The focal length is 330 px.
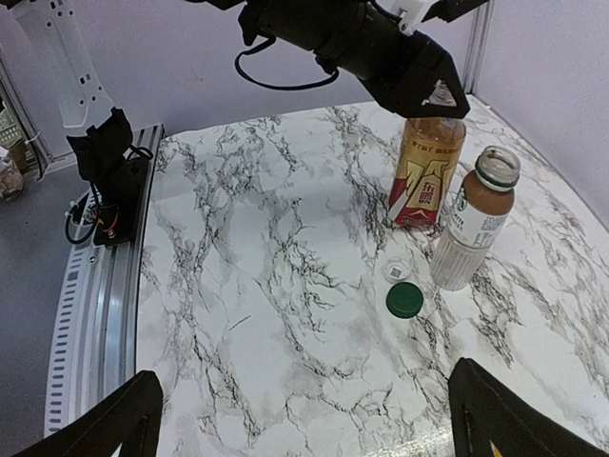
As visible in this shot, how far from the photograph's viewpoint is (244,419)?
10.43 inches

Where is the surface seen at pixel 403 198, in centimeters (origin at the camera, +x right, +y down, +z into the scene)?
(12.6, -3.2, 37.1)

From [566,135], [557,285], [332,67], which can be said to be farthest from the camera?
[566,135]

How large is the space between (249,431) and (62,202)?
1.671ft

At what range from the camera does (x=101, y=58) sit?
1.625 ft

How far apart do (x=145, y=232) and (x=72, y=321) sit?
0.527 ft

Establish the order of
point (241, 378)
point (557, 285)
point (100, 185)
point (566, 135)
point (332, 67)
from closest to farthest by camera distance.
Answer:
point (332, 67) < point (241, 378) < point (557, 285) < point (100, 185) < point (566, 135)

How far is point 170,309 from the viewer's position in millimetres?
347

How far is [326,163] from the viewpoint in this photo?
50.4cm

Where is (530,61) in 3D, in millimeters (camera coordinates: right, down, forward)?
(473, -332, 488)

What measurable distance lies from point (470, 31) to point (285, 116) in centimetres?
49.5

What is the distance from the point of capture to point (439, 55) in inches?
8.17

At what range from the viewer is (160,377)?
29.3 centimetres

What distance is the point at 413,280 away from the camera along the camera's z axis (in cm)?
35.4

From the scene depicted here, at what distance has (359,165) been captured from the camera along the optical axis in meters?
0.50

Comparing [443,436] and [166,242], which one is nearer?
[443,436]

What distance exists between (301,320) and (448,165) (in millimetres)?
229

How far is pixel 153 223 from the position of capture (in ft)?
1.45

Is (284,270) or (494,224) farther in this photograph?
(284,270)

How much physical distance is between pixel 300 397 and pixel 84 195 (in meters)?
0.49

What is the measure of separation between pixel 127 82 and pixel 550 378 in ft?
2.66

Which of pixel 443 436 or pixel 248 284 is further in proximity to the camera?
pixel 248 284

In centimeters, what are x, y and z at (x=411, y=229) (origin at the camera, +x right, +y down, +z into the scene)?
(14.8, 0.5, 40.4)
